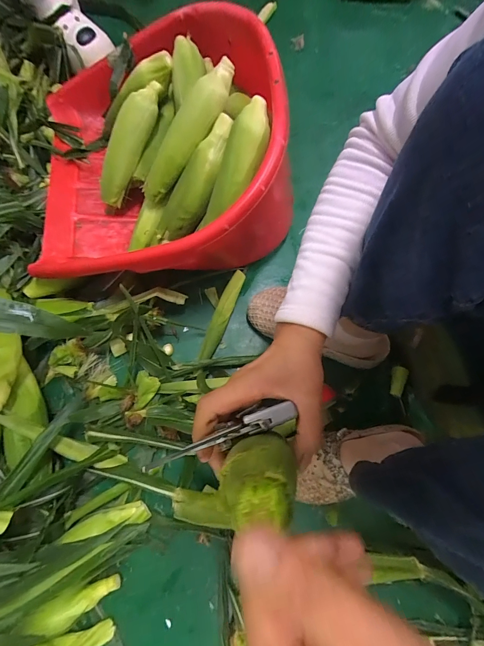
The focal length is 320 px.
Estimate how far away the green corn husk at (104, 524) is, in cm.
45.7
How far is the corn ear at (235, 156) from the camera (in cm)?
44.0
